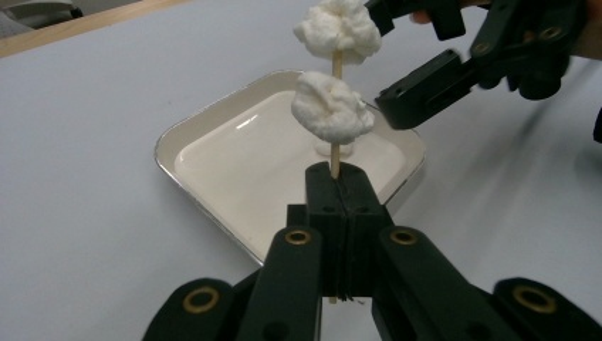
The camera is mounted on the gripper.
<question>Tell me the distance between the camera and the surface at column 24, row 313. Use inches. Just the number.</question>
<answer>6</answer>
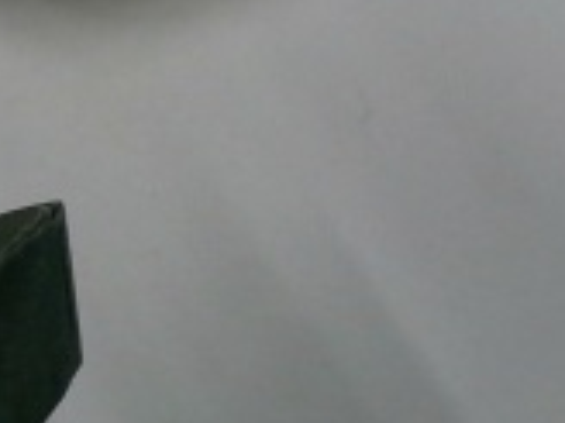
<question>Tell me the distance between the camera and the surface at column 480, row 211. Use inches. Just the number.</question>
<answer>7</answer>
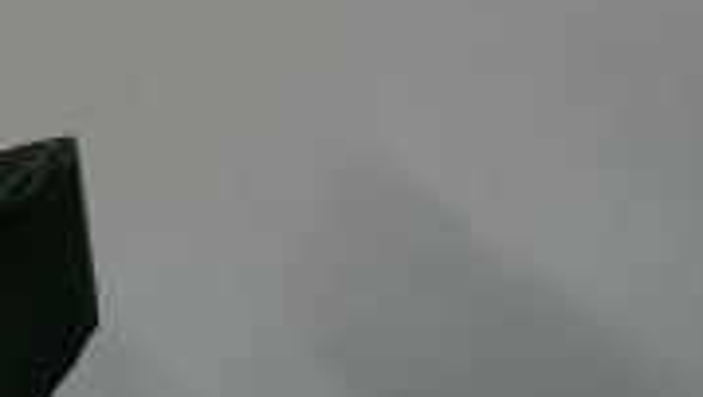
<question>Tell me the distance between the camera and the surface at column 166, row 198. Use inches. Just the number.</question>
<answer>6</answer>
